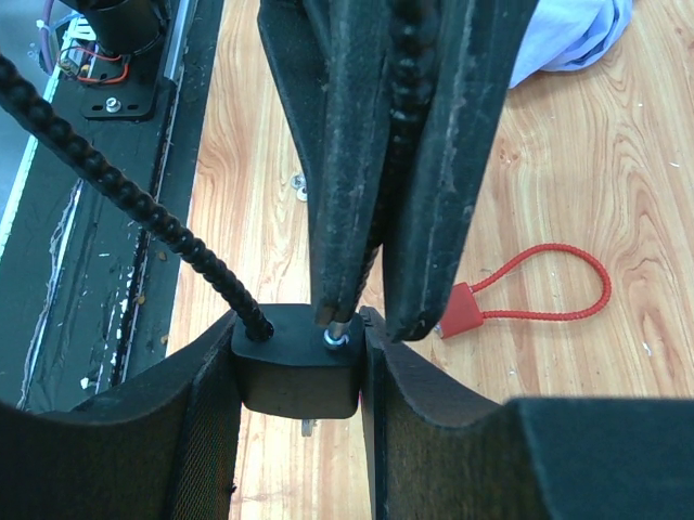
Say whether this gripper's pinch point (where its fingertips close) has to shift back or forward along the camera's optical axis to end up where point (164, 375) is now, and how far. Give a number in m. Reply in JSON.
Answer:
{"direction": "back", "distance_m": 0.060}

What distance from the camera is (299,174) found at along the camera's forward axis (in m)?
0.406

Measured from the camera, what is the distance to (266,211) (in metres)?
0.393

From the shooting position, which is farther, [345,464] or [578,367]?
[578,367]

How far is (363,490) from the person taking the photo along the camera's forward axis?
310mm

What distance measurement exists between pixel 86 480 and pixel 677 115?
51.0cm

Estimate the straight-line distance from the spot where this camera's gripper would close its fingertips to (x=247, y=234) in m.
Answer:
0.250

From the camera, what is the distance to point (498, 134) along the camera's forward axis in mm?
416

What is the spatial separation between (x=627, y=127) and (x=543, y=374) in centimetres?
23.7

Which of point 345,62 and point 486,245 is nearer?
point 345,62

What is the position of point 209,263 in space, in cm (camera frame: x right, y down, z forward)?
(-2.9, 0.1, 9.6)

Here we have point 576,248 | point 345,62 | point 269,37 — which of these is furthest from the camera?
point 576,248

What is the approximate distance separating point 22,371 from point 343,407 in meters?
0.332

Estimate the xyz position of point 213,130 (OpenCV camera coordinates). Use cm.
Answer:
(-12.5, -12.1, 42.8)

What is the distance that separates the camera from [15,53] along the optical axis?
0.470m

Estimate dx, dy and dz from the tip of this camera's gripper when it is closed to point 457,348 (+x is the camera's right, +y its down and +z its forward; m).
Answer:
(0.093, 0.046, 0.197)

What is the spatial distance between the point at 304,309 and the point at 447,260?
0.064m

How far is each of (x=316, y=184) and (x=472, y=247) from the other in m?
0.308

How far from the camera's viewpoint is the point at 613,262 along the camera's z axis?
368 mm

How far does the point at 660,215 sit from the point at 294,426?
0.331 metres

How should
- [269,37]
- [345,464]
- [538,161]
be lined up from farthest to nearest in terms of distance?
1. [538,161]
2. [345,464]
3. [269,37]

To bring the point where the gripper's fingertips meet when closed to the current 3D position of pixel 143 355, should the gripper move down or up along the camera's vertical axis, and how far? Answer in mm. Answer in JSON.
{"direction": "down", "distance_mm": 56}

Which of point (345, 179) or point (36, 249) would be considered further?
point (36, 249)

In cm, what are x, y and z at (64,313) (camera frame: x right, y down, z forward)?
(-22.7, 4.3, 36.1)

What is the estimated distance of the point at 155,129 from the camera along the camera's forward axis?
0.429 metres

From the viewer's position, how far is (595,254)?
371 millimetres

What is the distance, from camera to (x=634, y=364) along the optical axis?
0.338 m
